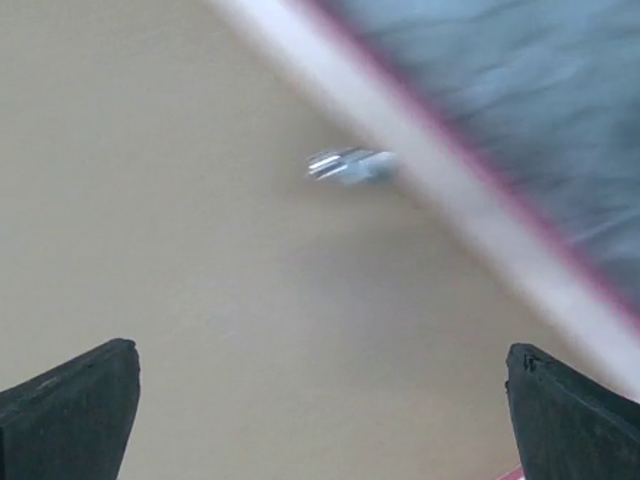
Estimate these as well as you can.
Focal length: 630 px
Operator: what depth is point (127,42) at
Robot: 20.7 centimeters
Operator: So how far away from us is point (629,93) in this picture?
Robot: 16.6 centimeters
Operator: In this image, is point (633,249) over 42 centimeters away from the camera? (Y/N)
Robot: N
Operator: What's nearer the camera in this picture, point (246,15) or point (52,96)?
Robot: Point (246,15)
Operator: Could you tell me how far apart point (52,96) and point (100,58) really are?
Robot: 2.5 centimeters
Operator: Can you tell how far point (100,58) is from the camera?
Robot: 21.2 centimeters
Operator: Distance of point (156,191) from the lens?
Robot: 22.2 centimeters
